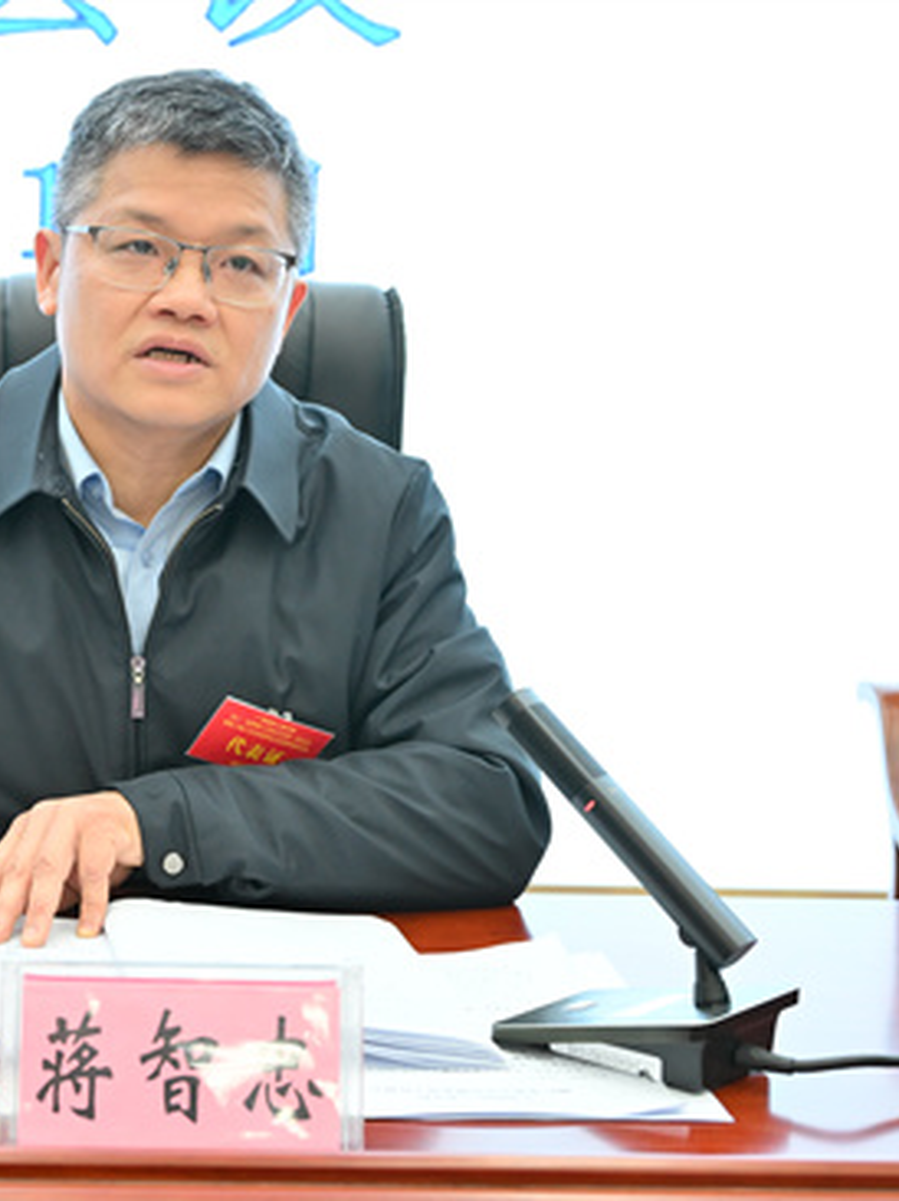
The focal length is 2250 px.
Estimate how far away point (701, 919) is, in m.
1.253
